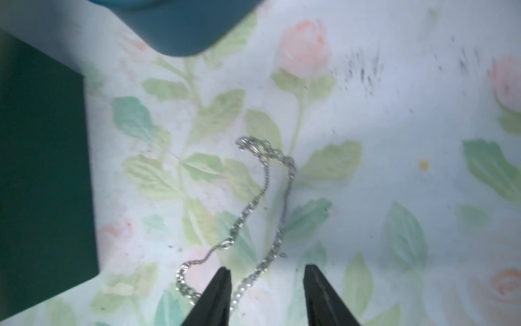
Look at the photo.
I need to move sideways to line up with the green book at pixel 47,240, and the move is 150 millimeters to the left.
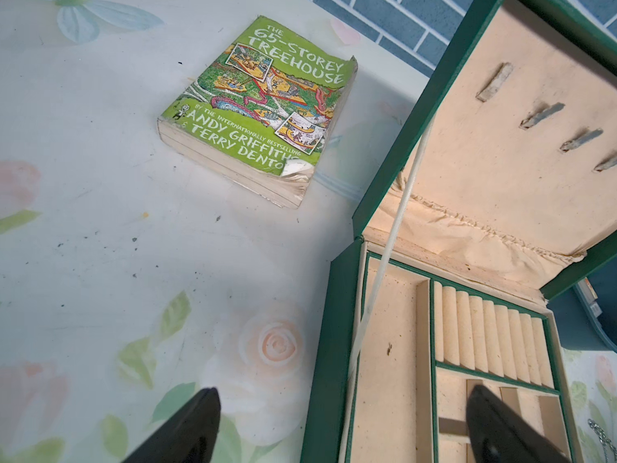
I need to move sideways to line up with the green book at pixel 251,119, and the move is 84 millimeters to the left.
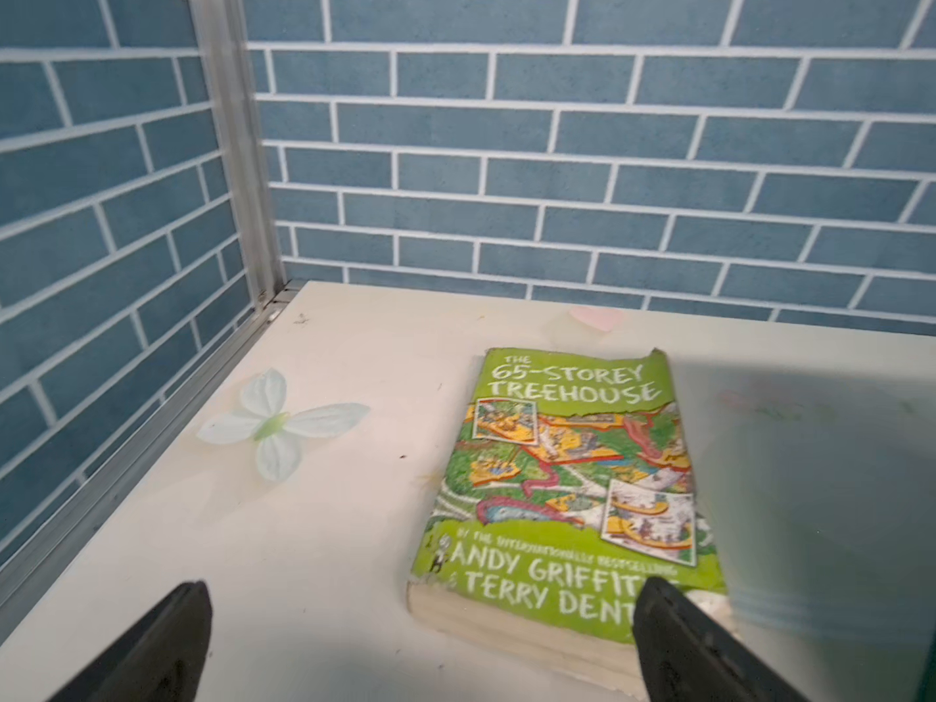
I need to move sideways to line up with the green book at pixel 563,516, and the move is 71 millimeters to the right.
